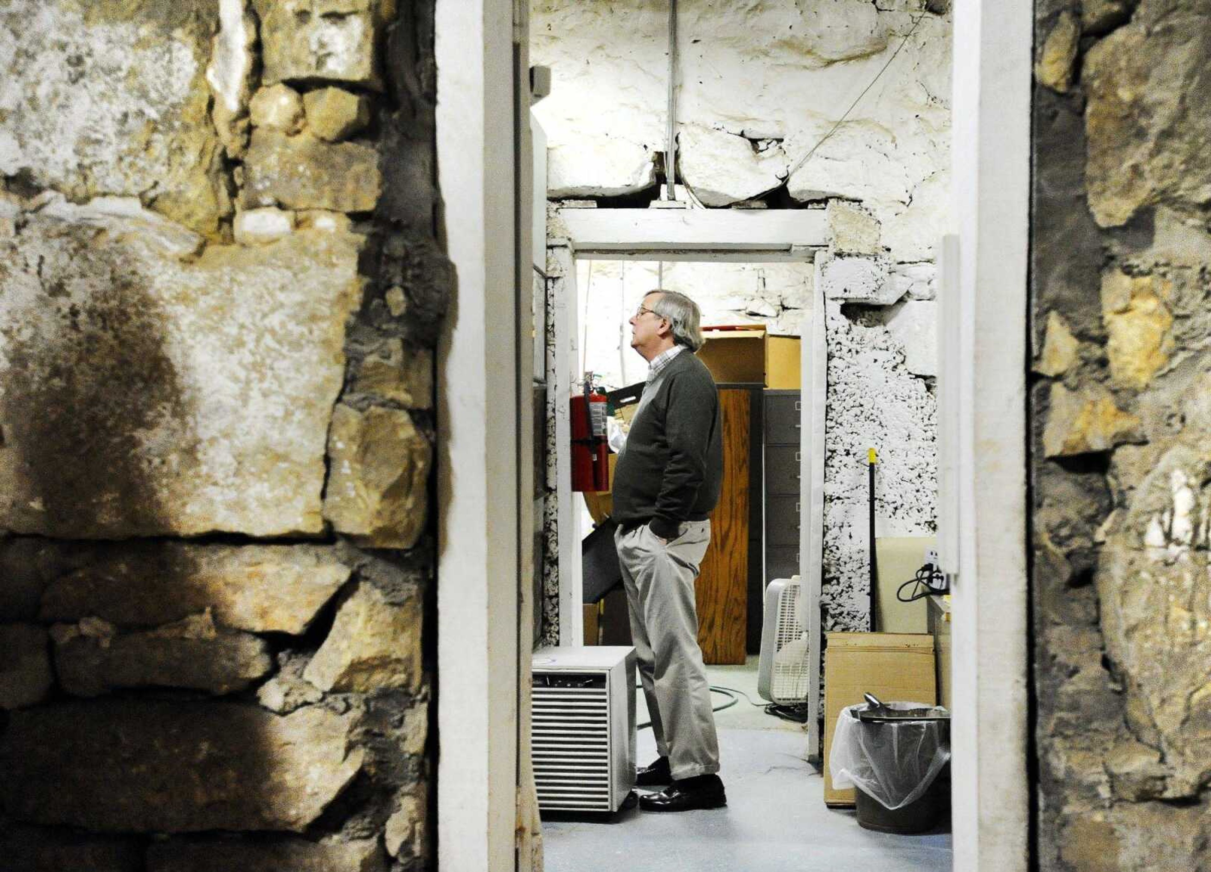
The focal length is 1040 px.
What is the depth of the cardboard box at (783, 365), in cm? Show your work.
Edges: (783, 335), (783, 390)
Real span ≈ 31.0 cm
Apparent span = 390 - 335 = 55 px
Distance = focal length * real span / apparent span = 1040 * 31.0 / 55 = 586.2 cm
